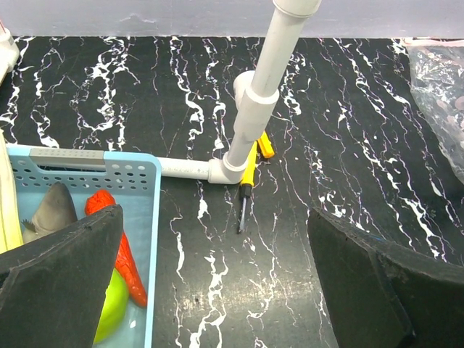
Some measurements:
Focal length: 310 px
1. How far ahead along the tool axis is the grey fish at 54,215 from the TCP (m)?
Around 0.107 m forward.
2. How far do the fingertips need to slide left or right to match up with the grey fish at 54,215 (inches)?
7.1 in to the left, roughly.
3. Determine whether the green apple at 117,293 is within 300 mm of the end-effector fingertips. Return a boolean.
true
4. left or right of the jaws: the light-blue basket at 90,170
That's left.
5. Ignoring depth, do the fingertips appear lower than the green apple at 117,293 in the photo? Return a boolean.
False.
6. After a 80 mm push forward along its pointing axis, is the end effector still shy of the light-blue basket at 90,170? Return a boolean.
true
